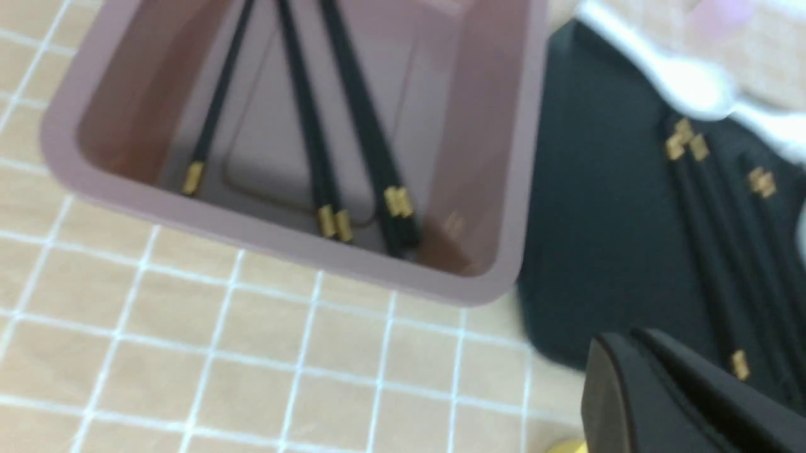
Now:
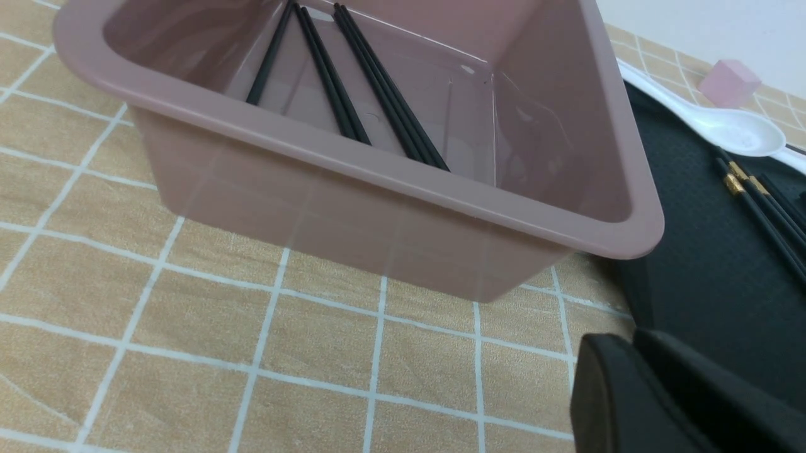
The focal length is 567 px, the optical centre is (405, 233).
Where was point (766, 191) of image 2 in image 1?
[707, 152]
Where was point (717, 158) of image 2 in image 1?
[665, 120]
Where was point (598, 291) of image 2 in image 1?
hidden
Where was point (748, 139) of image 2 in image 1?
[706, 98]
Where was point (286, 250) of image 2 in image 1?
[242, 247]
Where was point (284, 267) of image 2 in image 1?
[239, 262]
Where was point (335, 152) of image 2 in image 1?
[251, 238]
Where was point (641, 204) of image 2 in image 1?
[503, 255]
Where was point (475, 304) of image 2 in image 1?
[394, 287]
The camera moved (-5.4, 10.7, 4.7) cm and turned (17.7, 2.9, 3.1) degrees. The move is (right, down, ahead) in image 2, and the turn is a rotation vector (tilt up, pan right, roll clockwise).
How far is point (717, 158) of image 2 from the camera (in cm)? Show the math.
Match in image 1: (665, 120)
Lens distortion: small
Corrected for the turn = (665, 120) rotated by (-17.7, -2.9, -3.1) degrees = (625, 285)
Shift in y = 285 - 158 = 127 px
Pixels from centre = 285 - 233 = 52 px
Depth = (focal length * move down - pixels from centre * move ahead) / shift = (567 * 10.7 - 52 * 4.7) / 127 = (6066.9 - 244.4) / 127 = 5822.5 / 127 = 45.8 cm
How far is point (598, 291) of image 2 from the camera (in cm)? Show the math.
Match in image 1: hidden, so can't triangulate
Depth ~ 31.9 cm
